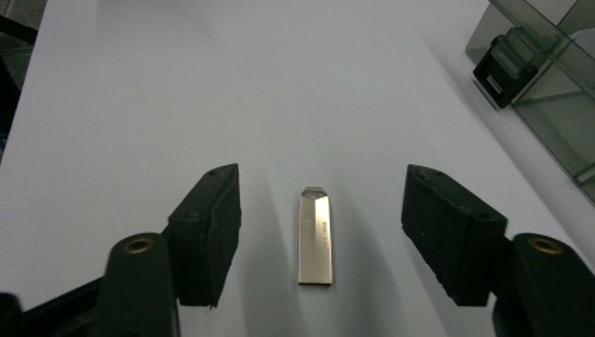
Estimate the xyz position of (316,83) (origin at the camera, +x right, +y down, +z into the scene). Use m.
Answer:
(0.011, -0.046, 0.167)

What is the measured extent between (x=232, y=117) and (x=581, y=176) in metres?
0.16

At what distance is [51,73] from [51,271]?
0.11 m

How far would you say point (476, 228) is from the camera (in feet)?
0.22

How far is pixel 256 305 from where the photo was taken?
106mm

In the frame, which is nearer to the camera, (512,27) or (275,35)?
(512,27)

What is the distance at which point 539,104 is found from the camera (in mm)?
143

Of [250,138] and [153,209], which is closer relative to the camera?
[153,209]

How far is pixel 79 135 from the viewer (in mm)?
144

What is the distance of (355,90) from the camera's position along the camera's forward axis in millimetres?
165

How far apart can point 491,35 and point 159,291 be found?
0.621ft

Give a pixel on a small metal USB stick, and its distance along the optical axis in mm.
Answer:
(316, 235), 118 mm

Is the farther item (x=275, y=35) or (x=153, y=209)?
(x=275, y=35)

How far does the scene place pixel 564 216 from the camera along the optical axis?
0.13m

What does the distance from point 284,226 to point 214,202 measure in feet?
0.18

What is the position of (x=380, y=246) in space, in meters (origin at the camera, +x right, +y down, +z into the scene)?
(0.033, 0.031, 0.119)

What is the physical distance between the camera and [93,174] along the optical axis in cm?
13.3

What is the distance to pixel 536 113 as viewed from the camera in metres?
0.15
